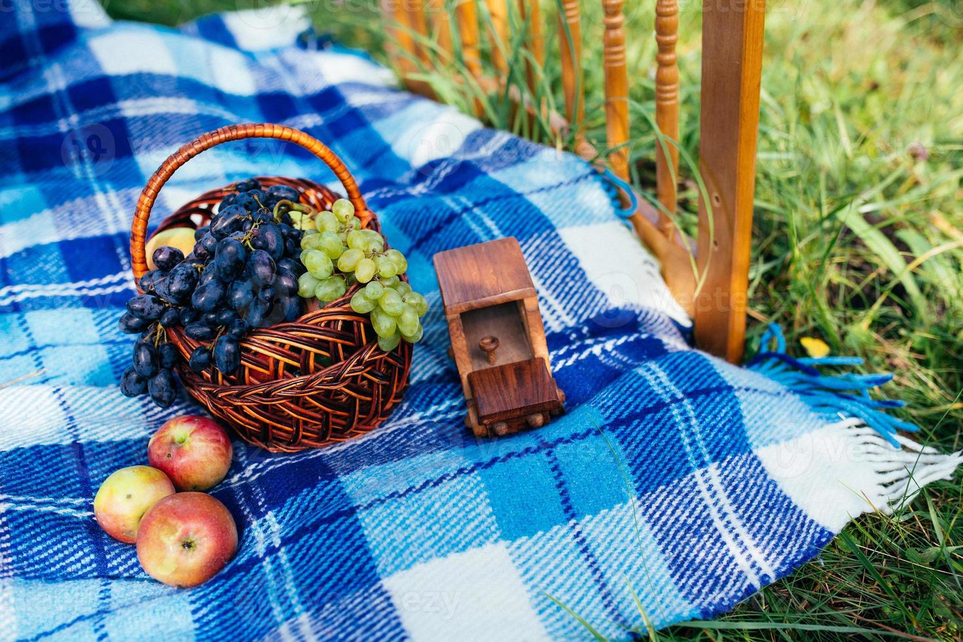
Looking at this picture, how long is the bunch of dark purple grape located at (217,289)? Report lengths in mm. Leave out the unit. 193
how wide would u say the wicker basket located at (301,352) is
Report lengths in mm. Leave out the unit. 182
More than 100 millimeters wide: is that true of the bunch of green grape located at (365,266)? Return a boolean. false
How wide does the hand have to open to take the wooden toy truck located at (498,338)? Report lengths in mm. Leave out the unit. 76
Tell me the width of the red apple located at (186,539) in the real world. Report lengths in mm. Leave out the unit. 73
